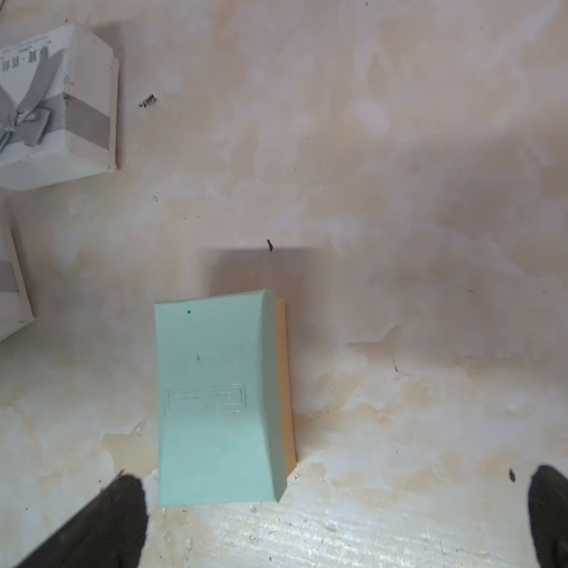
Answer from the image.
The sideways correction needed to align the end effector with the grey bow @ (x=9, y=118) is 18 cm to the left.
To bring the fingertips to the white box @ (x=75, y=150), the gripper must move 14 cm to the left, 5 cm up and 15 cm forward.
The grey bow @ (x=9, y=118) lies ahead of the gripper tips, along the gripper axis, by 17 cm.
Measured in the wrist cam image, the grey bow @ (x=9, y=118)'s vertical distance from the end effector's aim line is 6 cm up.
